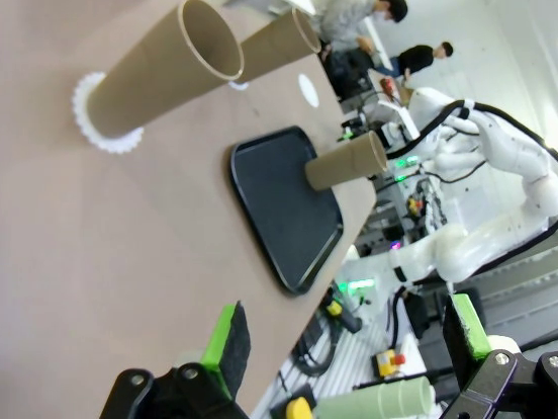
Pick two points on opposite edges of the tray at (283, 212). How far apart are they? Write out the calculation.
Actual size ≈ 26.1 cm
Edge pixels: (261, 138), (318, 272)
Size in the image = sqrt((318 - 261)^2 + (272 - 138)^2) = 146 px
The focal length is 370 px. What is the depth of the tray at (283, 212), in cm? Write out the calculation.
Distance from the camera = focal length * actual size / size in the image = 370 * 26.1 / 146 = 66.1 cm
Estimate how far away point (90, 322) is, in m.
0.262
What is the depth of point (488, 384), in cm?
7.5
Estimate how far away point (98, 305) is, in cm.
27.6
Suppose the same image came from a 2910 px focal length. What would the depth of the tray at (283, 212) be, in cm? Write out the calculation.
Distance from the camera = focal length * actual size / size in the image = 2910 * 26.1 / 146 = 520.2 cm
